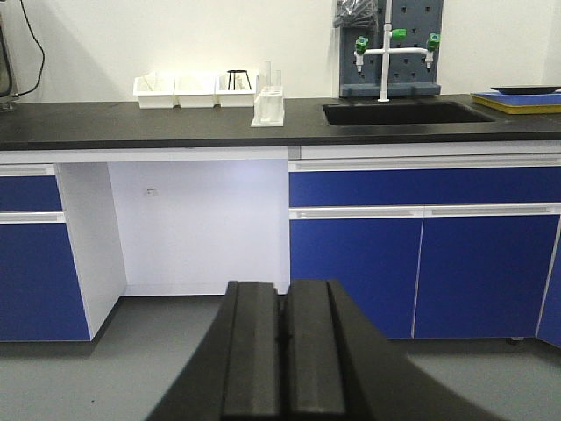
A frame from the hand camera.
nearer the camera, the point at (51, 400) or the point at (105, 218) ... the point at (51, 400)
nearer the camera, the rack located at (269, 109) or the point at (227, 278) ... the rack located at (269, 109)
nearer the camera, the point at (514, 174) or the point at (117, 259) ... the point at (514, 174)
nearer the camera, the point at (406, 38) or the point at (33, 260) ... the point at (33, 260)
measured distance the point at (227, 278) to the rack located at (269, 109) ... 0.75 m
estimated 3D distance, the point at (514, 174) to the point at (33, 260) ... 1.44 m
